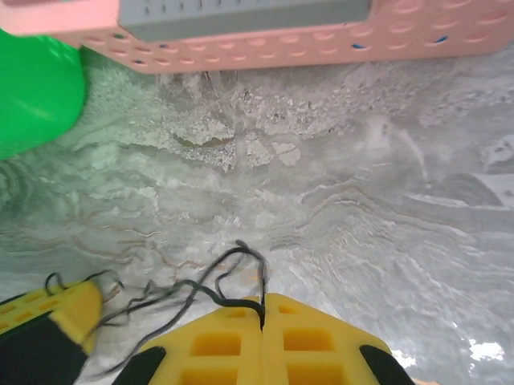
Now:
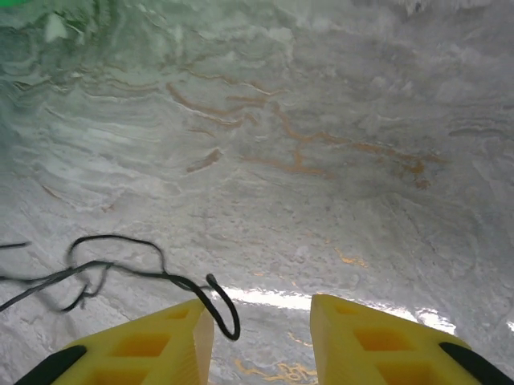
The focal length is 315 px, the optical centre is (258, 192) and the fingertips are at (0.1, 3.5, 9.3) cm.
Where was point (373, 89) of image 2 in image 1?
[215, 224]
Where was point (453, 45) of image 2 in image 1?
[256, 189]
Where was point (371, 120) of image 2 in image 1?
[219, 246]
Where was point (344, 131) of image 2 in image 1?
[203, 258]
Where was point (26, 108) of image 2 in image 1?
out of view
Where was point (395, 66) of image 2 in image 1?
[225, 207]
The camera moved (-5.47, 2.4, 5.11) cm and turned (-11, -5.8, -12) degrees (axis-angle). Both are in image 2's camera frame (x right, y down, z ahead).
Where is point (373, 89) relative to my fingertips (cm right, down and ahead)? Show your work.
Match in image 1: (215, 224)
Lens distortion: small
Without the rotation = (215, 224) rotated by (11, 5.8, 12) degrees = (248, 157)
Shift in x = 248 - 373 = -125 px
Pixels from centre = 248 - 258 = -10 px
Depth = (focal length · move right - pixels from centre · move ahead) / shift = (315 · (-5.47) - (-10) · 5.11) / (-125) = (-1723.05 - (-51.1)) / (-125) = -1671.95 / (-125) = 13.4 cm
Right of the camera ≈ 5.0 cm
Down from the camera ≈ -4.5 cm
From the fingertips = (right, down, depth) - fingertips = (5.0, -4.5, 13.4) - (0.1, 3.5, 9.3) = (4.9, -8.0, 4.1) cm
Between the fingers? no
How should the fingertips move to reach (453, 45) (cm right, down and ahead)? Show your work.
Match in image 1: (256, 189)
Lens distortion: small
Without the rotation = (256, 189) rotated by (11, 5.8, 12) degrees = (295, 131)
Shift in x = 295 - 453 = -158 px
Pixels from centre = 295 - 258 = 37 px
Depth = (focal length · move right - pixels from centre · move ahead) / shift = (315 · (-5.47) - 37 · 5.11) / (-158) = (-1723.05 - 189.07) / (-158) = -1912.12 / (-158) = 12.1 cm
Right of the camera ≈ 7.6 cm
Down from the camera ≈ -5.8 cm
From the fingertips = (right, down, depth) - fingertips = (7.6, -5.8, 12.1) - (0.1, 3.5, 9.3) = (7.5, -9.3, 2.8) cm
Between the fingers? no
